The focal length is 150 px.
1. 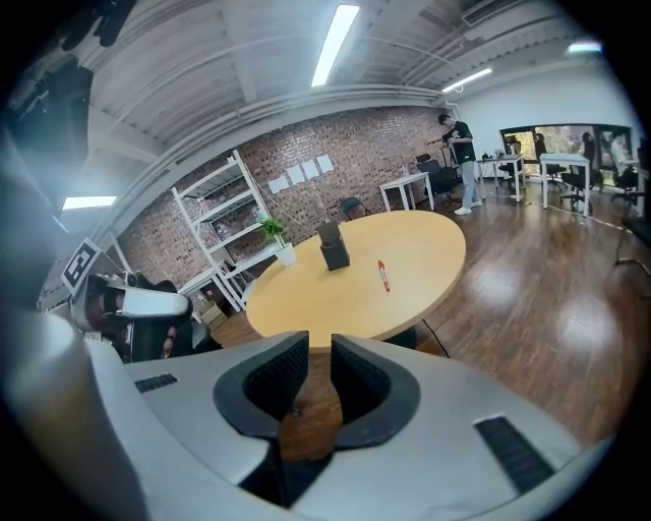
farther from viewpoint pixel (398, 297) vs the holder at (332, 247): holder at (332, 247)
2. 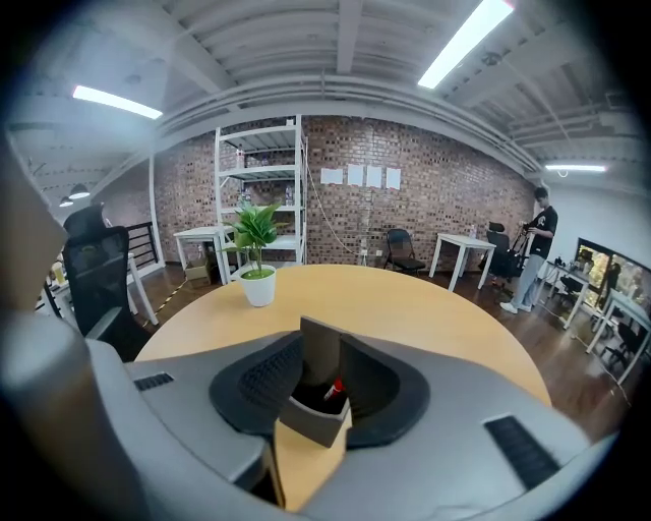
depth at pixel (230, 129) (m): 1.7
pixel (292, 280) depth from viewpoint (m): 0.6
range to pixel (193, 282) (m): 1.7
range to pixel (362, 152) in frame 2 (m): 1.8
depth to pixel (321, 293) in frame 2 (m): 0.5
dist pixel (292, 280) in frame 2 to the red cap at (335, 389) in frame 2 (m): 0.5
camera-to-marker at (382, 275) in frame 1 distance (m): 0.4
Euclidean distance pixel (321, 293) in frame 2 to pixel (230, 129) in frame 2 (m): 2.8
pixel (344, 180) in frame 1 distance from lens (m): 2.5
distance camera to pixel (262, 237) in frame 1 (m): 2.5
